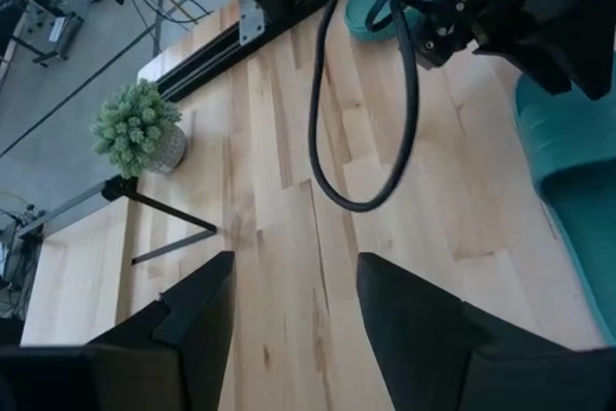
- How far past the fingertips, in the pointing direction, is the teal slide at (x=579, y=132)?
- 174 millimeters
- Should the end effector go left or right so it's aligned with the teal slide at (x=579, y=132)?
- Right
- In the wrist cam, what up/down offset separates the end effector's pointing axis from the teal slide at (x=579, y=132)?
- Up by 9 millimeters
